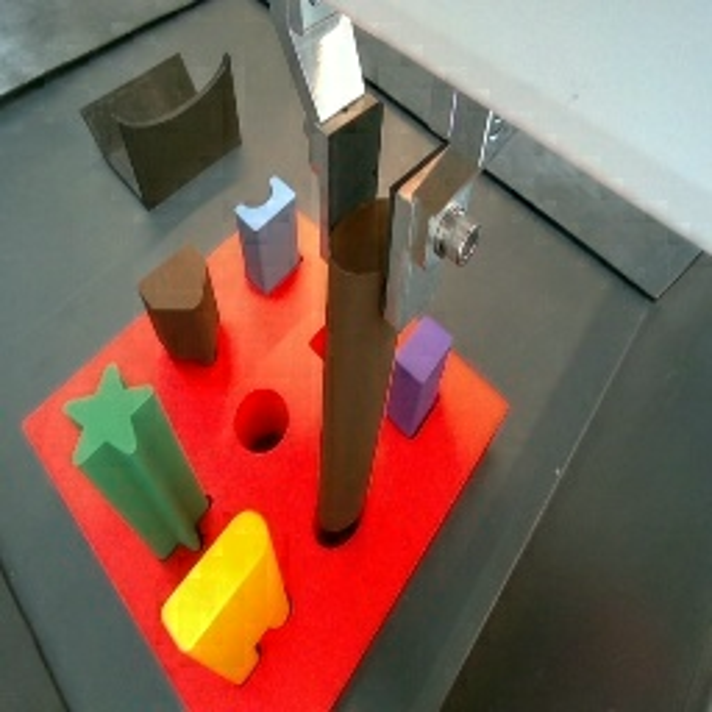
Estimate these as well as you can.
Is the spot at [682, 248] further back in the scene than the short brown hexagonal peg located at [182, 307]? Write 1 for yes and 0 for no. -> 1
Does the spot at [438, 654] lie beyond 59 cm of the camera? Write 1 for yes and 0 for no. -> 0
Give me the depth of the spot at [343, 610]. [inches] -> From where the picture was taken, the spot at [343, 610] is about 9 in away.
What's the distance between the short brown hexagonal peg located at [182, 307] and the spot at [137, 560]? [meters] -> The estimated distance from the spot at [137, 560] to the short brown hexagonal peg located at [182, 307] is 0.11 m.
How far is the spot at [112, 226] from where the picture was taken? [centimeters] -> Looking through the camera, the spot at [112, 226] is about 42 cm away.
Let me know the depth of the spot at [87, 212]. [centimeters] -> The spot at [87, 212] is at a depth of 43 cm.
